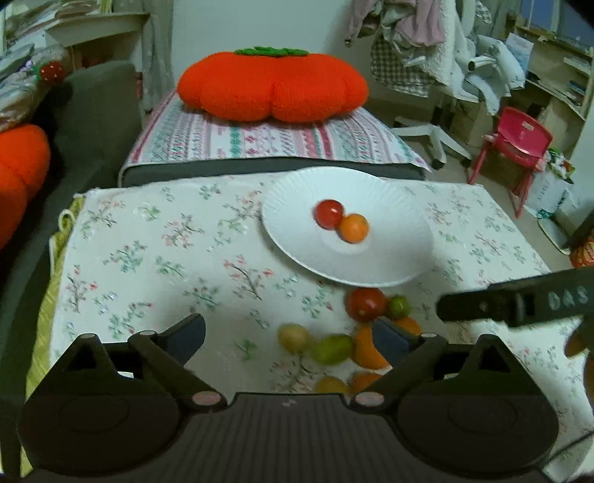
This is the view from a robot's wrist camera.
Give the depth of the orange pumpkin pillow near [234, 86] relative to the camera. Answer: Approximately 0.36 metres.
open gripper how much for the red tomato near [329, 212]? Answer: My estimate is 0.04 metres.
